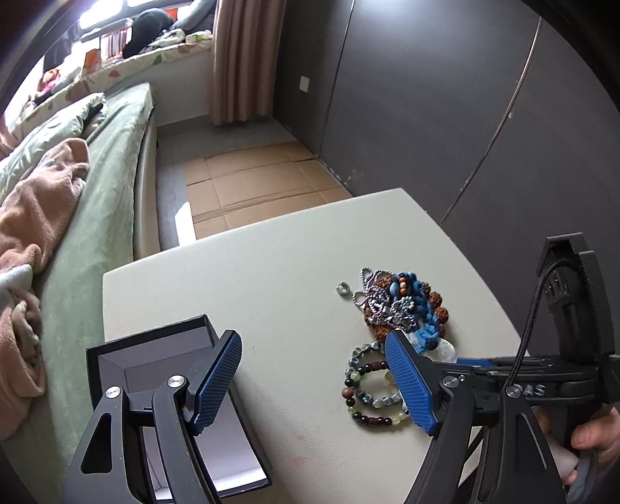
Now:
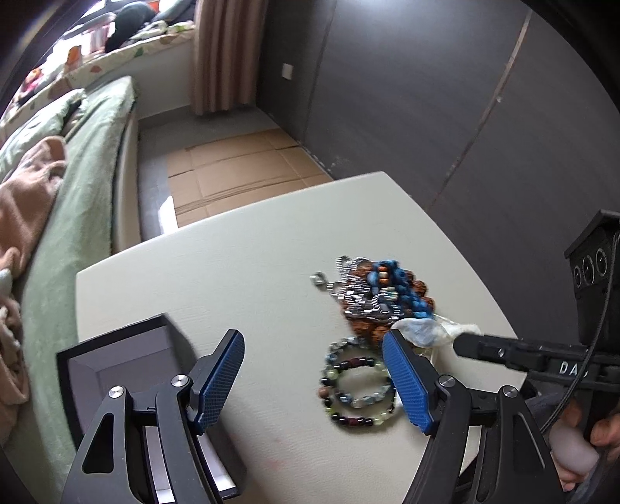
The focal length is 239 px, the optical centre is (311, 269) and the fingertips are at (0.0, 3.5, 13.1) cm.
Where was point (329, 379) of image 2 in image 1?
[352, 381]
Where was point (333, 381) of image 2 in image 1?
[356, 383]
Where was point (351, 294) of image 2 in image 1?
[373, 302]
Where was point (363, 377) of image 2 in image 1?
[383, 379]
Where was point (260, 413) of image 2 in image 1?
[286, 411]
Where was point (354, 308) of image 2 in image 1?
[375, 315]
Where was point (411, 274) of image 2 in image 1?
[427, 286]
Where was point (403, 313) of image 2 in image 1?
[416, 321]
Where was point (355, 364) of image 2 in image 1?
[376, 367]
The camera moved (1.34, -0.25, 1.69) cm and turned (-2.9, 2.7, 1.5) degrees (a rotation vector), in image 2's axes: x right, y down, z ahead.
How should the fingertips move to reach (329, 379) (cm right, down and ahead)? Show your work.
In image 1: (352, 381)
Lens distortion: too large to triangulate
Estimated depth ≈ 16.6 cm
Right of the camera ≈ 1.3 cm
Down from the camera ≈ 8.3 cm
Offset = (right, down, depth) - fingertips = (1.3, 8.3, 16.6) - (0.0, 3.5, 13.1) = (1.3, 4.8, 3.5) cm
Would closing now pinch that exact spot? no
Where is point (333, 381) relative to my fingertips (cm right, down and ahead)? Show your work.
In image 1: (356, 383)
Lens distortion: small
Corrected for the turn = (356, 383) rotated by (2.9, -2.7, -1.5) degrees = (346, 367)
Disparity in y = 367 - 381 = -14 px
Pixels from centre = 367 - 269 = 98 px
Depth = (focal length · move down - pixels from centre · move ahead) / disparity = (239 · (-0.25) - 98 · 1.69) / (-14) = (-59.75 - 165.62) / (-14) = -225.37 / (-14) = 16.1 cm
Right of the camera ≈ 1.6 cm
Down from the camera ≈ 8.2 cm
Offset = (right, down, depth) - fingertips = (1.6, 8.2, 16.1) - (0.0, 3.5, 13.1) = (1.6, 4.7, 3.0) cm
Would closing now pinch that exact spot? no
